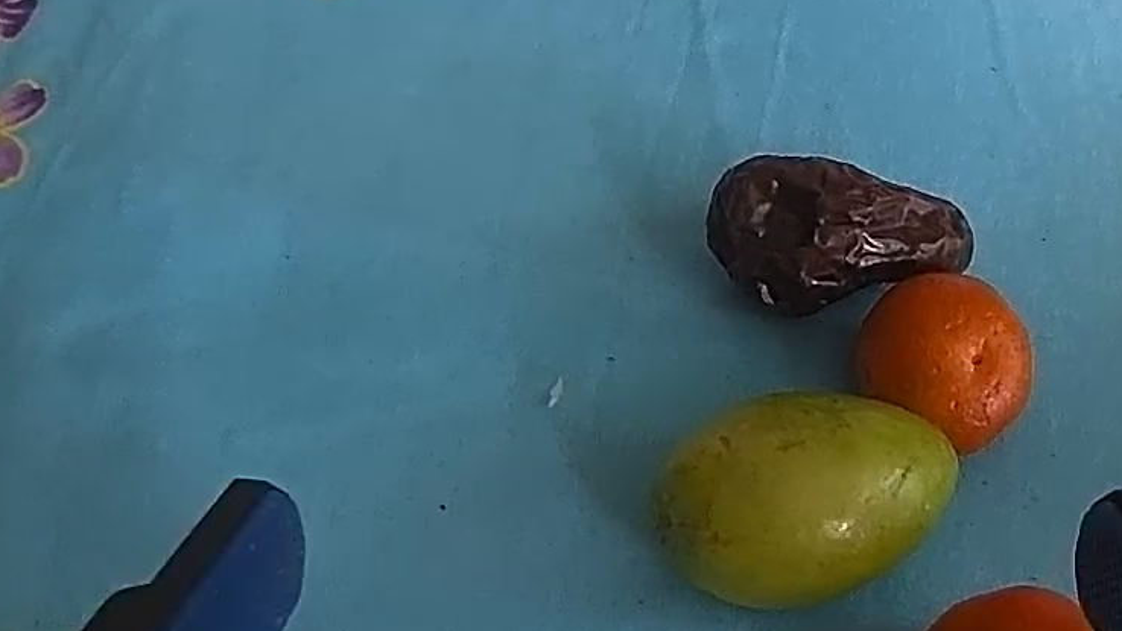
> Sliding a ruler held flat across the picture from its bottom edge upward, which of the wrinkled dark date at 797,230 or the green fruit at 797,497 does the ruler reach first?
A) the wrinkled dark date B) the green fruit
B
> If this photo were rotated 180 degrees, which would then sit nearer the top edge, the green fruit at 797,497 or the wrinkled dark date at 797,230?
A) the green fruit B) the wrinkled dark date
A
